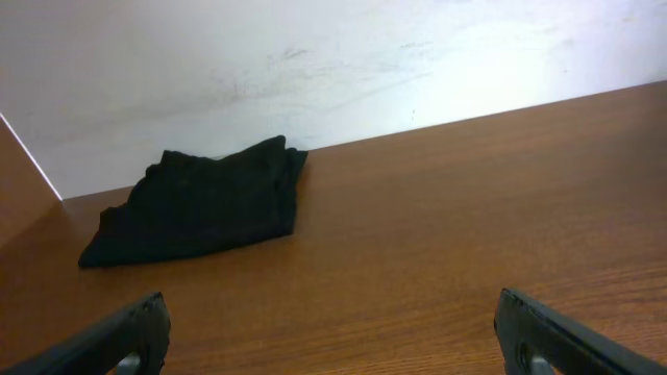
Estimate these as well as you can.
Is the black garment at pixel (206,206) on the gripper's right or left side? Left, judging by the image.
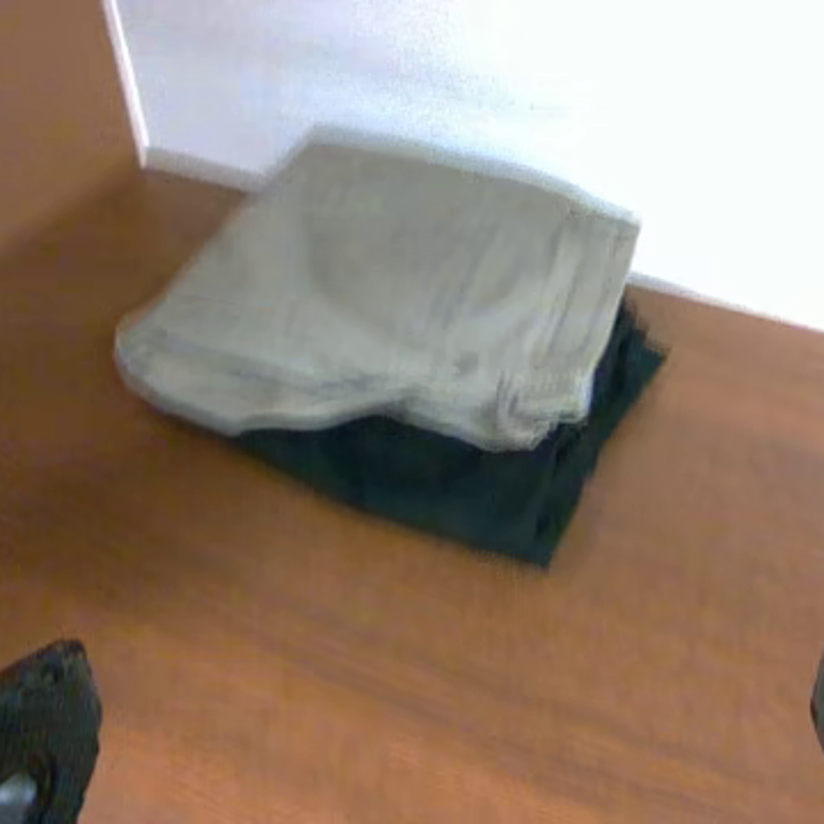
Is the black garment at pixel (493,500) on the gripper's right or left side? Right, judging by the image.
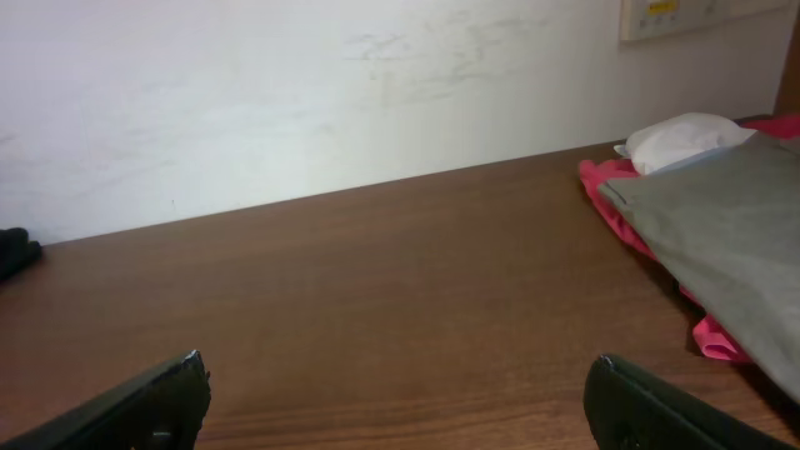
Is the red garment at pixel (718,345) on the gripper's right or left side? Right, judging by the image.
